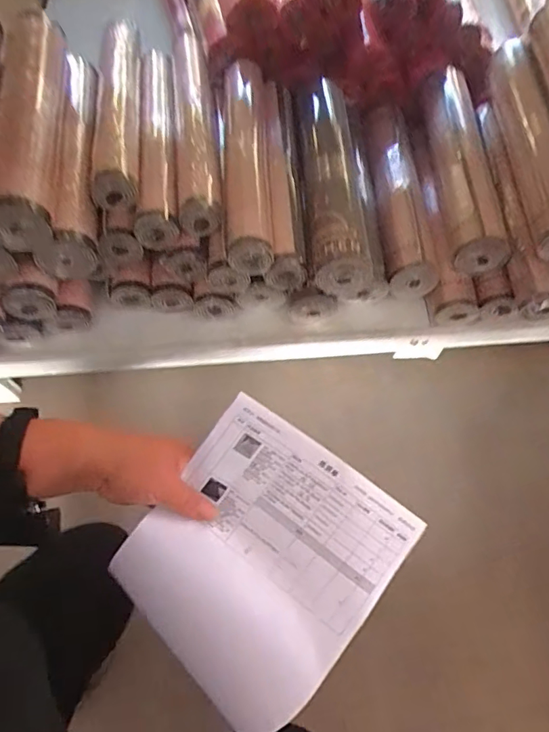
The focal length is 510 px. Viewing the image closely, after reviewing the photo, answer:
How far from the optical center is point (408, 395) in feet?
4.002

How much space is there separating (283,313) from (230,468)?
632 millimetres

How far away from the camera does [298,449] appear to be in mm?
462

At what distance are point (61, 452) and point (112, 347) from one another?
657 mm

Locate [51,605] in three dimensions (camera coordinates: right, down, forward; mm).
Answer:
(-275, 295, 623)

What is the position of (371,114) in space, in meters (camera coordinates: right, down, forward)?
(0.219, -0.566, 1.166)

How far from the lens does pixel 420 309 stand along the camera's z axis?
1.069 m

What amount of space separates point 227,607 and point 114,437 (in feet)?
0.621

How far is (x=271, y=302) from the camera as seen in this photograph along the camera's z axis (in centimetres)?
105.6

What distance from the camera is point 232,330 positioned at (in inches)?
42.63

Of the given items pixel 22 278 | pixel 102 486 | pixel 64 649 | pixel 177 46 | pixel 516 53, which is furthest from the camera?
pixel 177 46

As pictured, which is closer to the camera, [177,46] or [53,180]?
[53,180]

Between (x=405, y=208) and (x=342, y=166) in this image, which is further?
(x=405, y=208)

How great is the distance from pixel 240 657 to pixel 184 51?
1.404 meters

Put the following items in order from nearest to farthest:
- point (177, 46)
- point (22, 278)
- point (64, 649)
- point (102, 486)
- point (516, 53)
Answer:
point (102, 486) → point (64, 649) → point (22, 278) → point (516, 53) → point (177, 46)

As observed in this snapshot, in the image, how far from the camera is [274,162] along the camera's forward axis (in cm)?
104.8

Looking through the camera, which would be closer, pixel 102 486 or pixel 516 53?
pixel 102 486

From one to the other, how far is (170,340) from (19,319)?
0.962 ft

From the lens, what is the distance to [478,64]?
127.8 centimetres

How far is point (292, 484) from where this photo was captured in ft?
1.523

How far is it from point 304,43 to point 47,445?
3.539 ft

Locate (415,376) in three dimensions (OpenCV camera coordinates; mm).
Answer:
(330, 24, 1194)

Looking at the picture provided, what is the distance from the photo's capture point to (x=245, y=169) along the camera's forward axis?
43.30 inches
